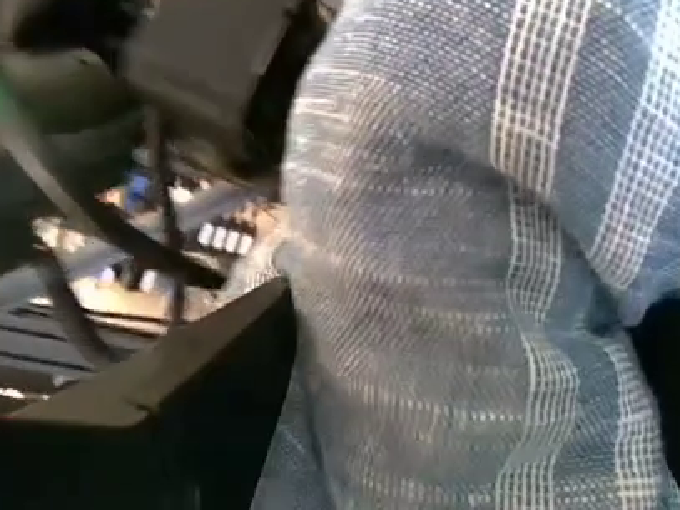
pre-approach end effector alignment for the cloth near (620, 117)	1.5 centimeters right and 4.3 centimeters up
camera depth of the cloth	6.7 centimeters
